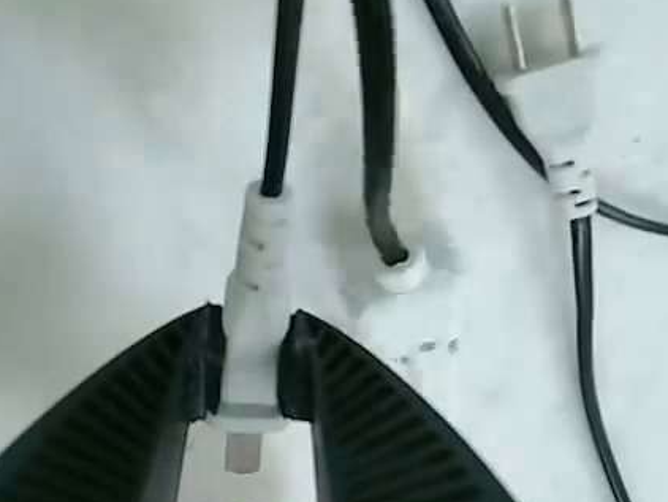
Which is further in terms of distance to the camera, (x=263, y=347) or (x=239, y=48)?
(x=239, y=48)

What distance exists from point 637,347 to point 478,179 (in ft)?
0.230

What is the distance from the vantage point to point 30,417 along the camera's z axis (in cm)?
21.3

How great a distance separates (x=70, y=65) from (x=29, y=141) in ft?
0.076

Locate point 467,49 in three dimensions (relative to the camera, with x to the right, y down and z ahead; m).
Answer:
(0.031, -0.048, 0.174)

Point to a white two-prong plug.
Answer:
(258, 292)

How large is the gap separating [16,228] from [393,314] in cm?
10.6

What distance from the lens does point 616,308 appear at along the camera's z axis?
21.0 cm

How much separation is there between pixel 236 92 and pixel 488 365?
10.6 cm

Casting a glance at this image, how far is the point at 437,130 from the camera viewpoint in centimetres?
18.5

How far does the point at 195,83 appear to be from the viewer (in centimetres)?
17.7

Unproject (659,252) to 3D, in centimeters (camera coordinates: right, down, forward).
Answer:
(8.6, 0.0, 20.3)

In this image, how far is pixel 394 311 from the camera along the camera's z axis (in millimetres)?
204

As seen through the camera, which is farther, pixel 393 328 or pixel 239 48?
pixel 393 328

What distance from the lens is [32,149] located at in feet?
0.592

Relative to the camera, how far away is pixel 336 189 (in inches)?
7.49

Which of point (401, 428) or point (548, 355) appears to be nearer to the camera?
point (401, 428)

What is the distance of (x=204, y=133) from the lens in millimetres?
182
